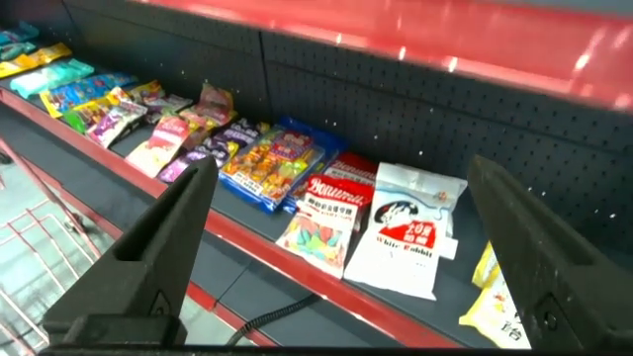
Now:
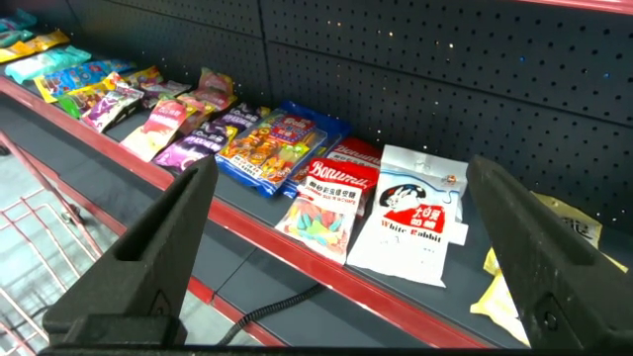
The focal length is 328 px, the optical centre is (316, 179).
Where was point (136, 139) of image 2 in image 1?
[141, 155]
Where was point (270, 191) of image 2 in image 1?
[271, 207]
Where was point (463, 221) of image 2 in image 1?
[453, 236]
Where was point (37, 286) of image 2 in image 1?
[41, 294]
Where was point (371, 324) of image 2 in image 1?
[368, 330]
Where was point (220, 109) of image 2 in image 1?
[221, 124]
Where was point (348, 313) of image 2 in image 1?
[346, 320]
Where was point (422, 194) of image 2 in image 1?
[415, 210]
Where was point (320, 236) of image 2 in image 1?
[319, 251]
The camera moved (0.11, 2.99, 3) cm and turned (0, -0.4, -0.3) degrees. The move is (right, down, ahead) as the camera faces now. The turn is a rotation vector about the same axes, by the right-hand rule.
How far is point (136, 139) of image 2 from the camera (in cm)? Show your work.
Same point in image 1: (141, 155)
Lens distortion: small
Without the rotation = (141, 155) rotated by (0, 0.4, 0.3) degrees = (144, 154)
Parallax in y = 154 - 139 = 15 px
Pixels from centre = 154 - 179 = -25 px
Depth = (focal length * move down - pixels from centre * move ahead) / parallax = (328 * 2.99 - (-25) * 3) / 15 = (980.72 - (-75)) / 15 = 1055.72 / 15 = 70.4 cm
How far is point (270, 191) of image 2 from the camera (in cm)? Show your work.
Same point in image 1: (271, 207)
Lens distortion: small
Without the rotation = (271, 207) rotated by (0, 0.4, 0.3) degrees = (273, 207)
Parallax in y = 207 - 191 = 16 px
Pixels from centre = 207 - 179 = 28 px
Depth = (focal length * move down - pixels from centre * move ahead) / parallax = (328 * 2.99 - 28 * 3) / 16 = (980.72 - 84) / 16 = 896.72 / 16 = 56.0 cm
